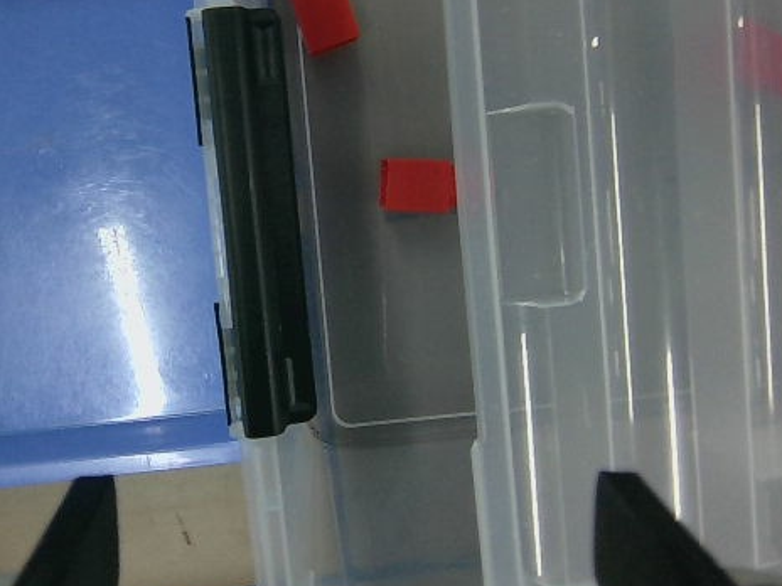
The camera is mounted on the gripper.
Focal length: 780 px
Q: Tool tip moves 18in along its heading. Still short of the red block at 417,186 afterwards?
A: no
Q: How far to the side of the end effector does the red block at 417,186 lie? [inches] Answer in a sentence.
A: The side offset from the fingertips to the red block at 417,186 works out to 2.2in to the right.
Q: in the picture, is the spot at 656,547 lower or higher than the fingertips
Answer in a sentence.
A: In the picture, the spot at 656,547 appears lower than the fingertips.
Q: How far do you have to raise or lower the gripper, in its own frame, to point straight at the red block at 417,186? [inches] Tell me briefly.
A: It's 1.4in up.
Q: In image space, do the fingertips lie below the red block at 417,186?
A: Yes.
